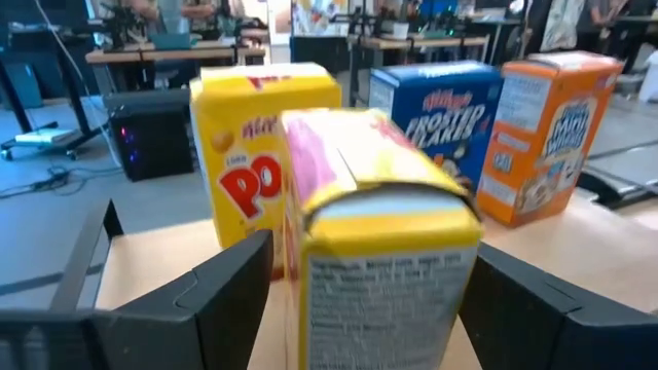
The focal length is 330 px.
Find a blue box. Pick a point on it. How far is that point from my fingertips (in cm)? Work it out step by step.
Where the fingertips would meet: pixel (361, 246), depth ≈ 11.0 cm
Blue box: pixel (437, 98), depth ≈ 19.4 cm
Ahead = object depth - fingertip depth = 19.4 - 11.0 = 8.4 cm
Right of the fingertips ≈ 5.2 cm
Down from the fingertips ≈ -7.1 cm
Total distance = √(ahead² + right² + down²) = √(8.4² + 5.2² + (-7.1)²) = 12.2 cm
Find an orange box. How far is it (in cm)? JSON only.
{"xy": [558, 86], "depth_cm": 21.3}
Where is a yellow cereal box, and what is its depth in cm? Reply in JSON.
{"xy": [243, 96], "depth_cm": 15.7}
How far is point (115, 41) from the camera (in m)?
2.529
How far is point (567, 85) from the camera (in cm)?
21.6
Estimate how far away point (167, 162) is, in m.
2.547
